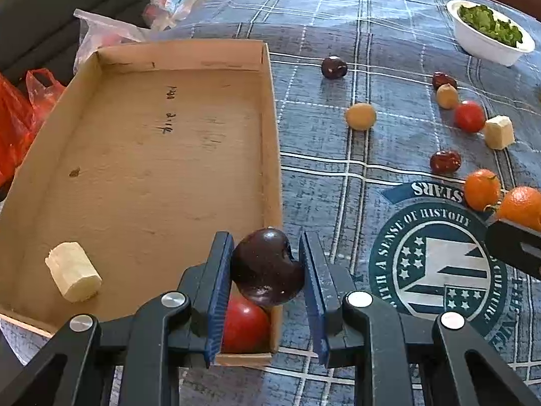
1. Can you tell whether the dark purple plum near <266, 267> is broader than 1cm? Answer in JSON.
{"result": true}
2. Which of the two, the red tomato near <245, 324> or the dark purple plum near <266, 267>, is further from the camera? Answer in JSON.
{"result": "red tomato"}
